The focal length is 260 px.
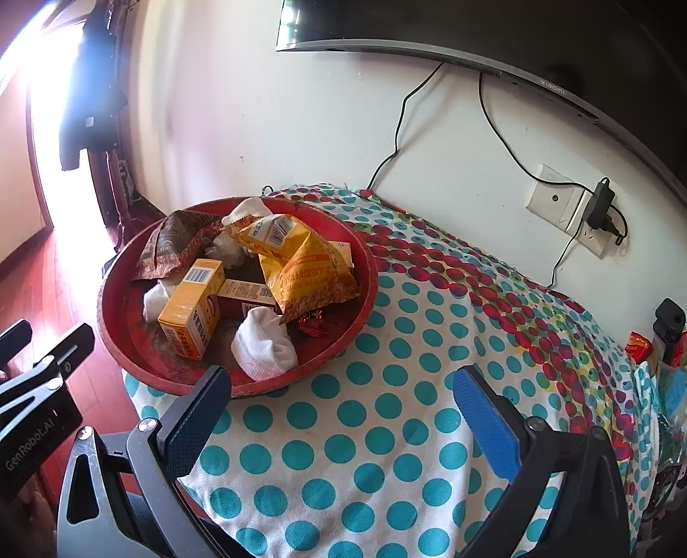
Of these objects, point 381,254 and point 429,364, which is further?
point 381,254

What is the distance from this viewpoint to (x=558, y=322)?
1.091ft

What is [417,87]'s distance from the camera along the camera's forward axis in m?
0.335

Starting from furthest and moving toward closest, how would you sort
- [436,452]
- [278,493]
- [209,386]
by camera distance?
1. [436,452]
2. [278,493]
3. [209,386]

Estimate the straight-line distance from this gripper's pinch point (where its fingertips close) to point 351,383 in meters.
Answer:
0.108

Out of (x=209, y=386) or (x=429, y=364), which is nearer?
(x=209, y=386)

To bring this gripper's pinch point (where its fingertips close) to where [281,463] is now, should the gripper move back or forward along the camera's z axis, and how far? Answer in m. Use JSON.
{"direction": "forward", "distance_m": 0.035}

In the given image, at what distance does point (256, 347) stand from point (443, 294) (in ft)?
0.828

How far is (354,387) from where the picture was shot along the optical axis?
0.733ft

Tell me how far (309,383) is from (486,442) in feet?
0.566

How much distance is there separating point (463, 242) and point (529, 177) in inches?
7.11

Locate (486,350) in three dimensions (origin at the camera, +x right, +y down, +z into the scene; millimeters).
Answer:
(170, 71, 276)

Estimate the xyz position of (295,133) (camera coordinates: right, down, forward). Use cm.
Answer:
(-10.4, -34.4, 50.1)

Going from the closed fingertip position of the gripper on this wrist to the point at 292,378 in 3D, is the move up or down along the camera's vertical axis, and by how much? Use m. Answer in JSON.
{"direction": "down", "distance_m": 0.027}

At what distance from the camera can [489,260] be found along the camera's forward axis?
16.88 inches

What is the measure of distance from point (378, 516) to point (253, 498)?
92 mm

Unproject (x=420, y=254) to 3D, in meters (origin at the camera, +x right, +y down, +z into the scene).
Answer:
(0.123, -0.057, 0.402)

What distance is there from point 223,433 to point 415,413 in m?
0.163

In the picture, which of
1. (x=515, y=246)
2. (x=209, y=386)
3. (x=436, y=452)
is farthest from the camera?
(x=515, y=246)

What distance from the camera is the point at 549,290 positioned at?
394 millimetres

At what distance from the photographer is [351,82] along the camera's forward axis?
381mm

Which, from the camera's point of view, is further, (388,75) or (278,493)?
(388,75)

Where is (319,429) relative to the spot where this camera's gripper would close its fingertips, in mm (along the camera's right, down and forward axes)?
(-19, 74, 61)

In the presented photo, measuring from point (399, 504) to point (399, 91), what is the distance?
54.9 cm

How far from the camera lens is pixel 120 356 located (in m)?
0.166

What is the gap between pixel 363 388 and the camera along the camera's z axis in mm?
224

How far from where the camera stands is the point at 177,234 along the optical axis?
26.5 centimetres
